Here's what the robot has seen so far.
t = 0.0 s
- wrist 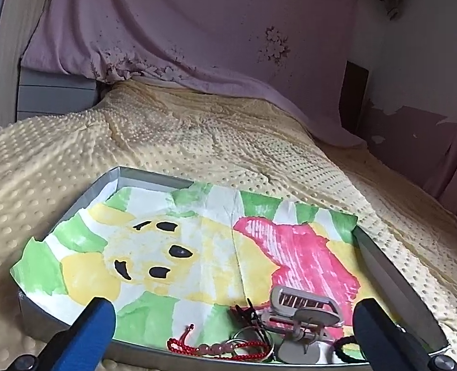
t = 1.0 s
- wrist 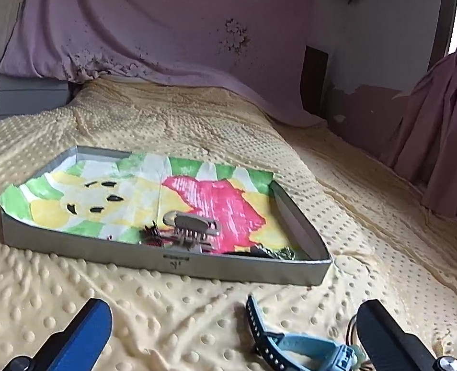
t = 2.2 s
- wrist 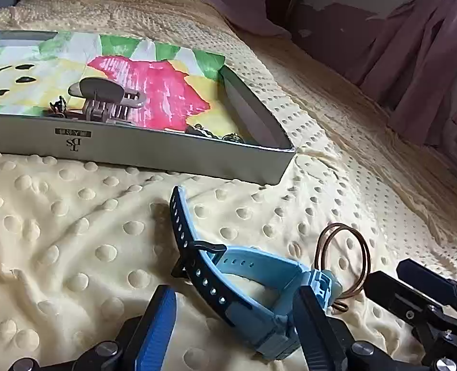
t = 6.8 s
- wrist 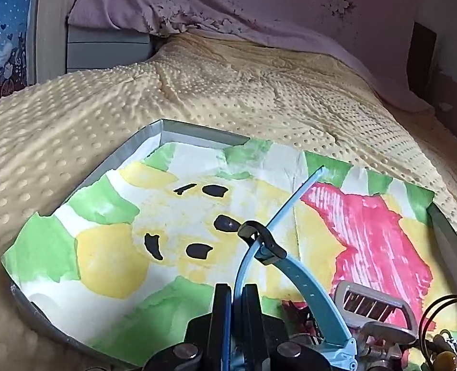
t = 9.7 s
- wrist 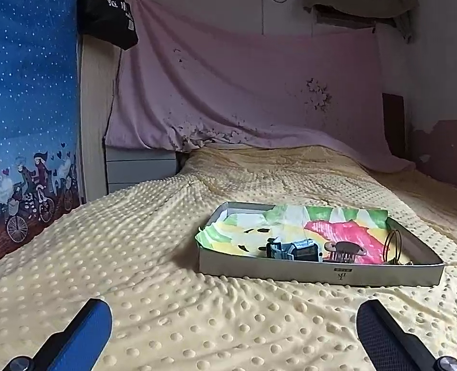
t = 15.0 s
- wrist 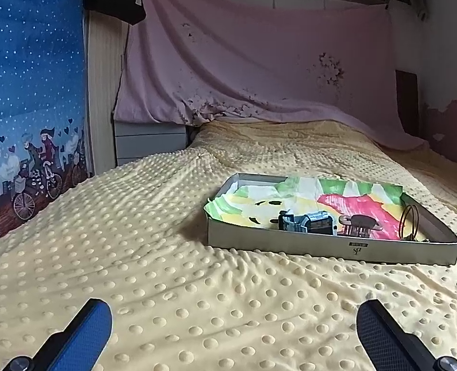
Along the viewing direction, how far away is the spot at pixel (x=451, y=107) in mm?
1319
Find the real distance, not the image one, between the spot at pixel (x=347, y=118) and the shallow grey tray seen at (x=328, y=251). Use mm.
1267
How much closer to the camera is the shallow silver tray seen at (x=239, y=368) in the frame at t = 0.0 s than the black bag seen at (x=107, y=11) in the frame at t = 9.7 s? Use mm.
989
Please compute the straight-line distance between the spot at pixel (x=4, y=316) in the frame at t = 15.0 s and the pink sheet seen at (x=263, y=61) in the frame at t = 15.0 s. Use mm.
1801
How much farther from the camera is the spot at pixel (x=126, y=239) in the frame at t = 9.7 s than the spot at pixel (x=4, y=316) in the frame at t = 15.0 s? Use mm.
252
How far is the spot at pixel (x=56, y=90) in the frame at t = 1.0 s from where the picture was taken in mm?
1188
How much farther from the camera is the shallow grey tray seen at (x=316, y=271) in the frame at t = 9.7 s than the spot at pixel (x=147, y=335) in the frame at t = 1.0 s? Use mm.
141
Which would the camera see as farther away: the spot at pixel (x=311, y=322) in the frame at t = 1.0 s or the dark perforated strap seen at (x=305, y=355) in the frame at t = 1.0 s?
spot at pixel (x=311, y=322) in the frame at t = 1.0 s
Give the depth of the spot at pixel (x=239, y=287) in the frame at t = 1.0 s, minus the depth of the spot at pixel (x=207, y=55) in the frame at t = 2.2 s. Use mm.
-125
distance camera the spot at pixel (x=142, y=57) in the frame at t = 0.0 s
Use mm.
1225
